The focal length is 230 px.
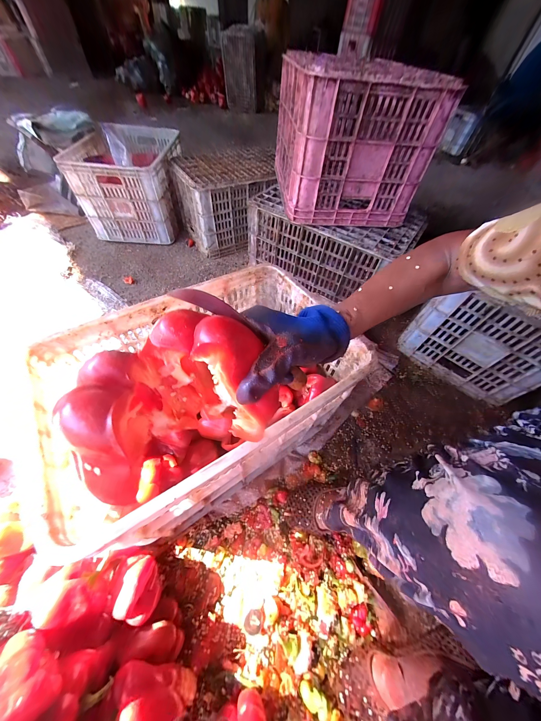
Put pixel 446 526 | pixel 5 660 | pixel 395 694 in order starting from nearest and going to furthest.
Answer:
1. pixel 446 526
2. pixel 5 660
3. pixel 395 694

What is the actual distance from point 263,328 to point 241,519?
0.49 m

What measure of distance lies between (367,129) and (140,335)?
0.67m

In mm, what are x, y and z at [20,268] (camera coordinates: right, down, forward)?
(-1050, -385, 972)

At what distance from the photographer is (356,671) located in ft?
1.24

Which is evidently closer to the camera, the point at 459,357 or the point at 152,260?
the point at 459,357

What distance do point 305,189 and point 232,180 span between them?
0.46m

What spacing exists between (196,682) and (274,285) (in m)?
0.75

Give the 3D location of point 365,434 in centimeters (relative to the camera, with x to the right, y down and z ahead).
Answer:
(25.9, 20.4, 63.3)

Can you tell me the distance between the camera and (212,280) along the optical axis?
0.51m

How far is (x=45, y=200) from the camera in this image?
127.4cm

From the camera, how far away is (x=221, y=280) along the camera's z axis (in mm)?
515

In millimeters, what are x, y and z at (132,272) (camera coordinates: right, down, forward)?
(-575, -366, 963)

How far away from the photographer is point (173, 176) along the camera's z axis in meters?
0.96

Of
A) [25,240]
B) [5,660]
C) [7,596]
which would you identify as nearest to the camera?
[5,660]

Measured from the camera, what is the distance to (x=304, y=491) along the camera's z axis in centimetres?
52.6

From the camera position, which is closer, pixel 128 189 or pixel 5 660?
pixel 5 660

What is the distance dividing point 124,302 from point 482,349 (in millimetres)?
1150

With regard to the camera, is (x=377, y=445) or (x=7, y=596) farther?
(x=377, y=445)

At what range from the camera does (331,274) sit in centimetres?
73.6

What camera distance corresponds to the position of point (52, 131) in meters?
0.97

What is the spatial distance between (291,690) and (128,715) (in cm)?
24.5

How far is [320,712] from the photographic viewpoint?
35.9 cm
